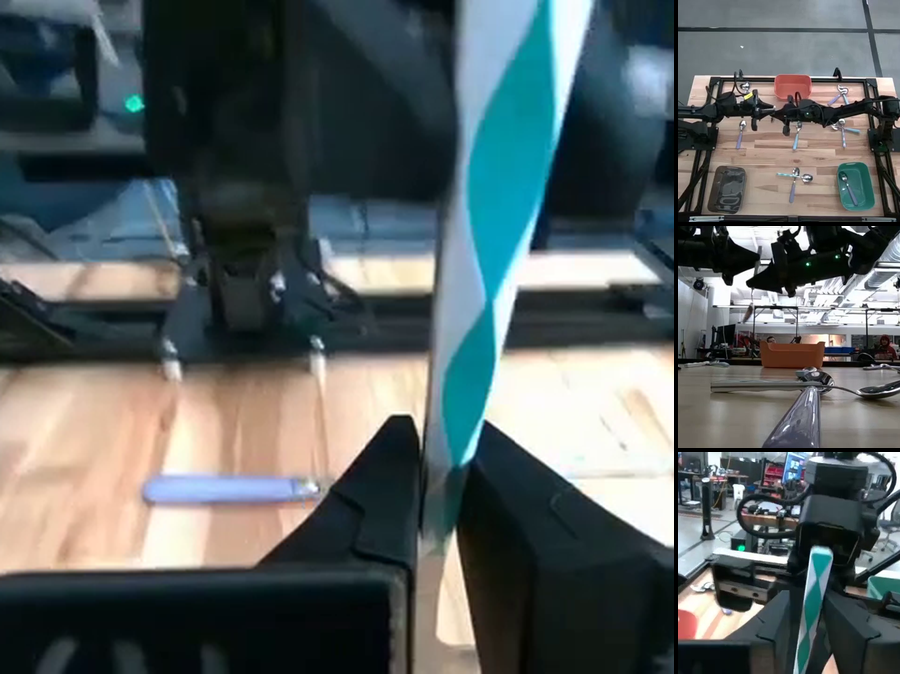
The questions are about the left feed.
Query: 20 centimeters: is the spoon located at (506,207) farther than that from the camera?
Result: nope
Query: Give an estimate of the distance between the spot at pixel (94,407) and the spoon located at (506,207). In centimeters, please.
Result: approx. 40.8 centimeters
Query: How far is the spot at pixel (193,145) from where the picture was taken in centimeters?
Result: approx. 11.5 centimeters
